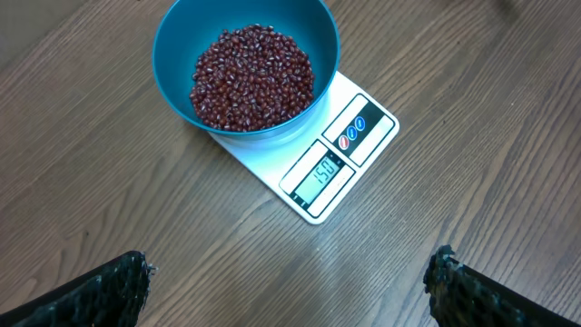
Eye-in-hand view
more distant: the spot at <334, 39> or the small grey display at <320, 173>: the small grey display at <320, 173>
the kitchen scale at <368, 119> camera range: 32.7cm
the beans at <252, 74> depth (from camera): 30.8cm
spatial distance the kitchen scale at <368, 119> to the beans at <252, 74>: 13.4cm
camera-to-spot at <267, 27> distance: 32.4cm
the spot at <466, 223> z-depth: 31.4cm
